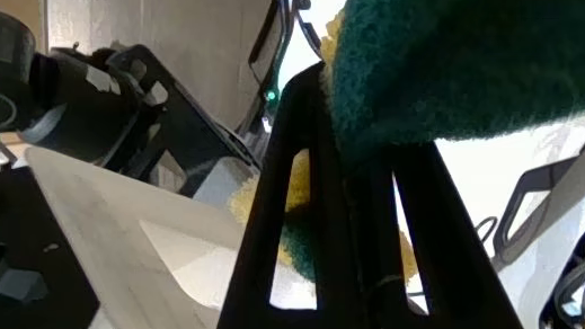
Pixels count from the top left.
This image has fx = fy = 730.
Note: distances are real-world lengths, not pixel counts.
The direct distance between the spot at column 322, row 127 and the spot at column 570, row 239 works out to 0.999 m.
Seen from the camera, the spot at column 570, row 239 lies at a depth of 1.025 m.
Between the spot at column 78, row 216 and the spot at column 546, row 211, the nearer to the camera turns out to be the spot at column 78, row 216.
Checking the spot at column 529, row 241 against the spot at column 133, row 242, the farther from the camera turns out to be the spot at column 529, row 241.
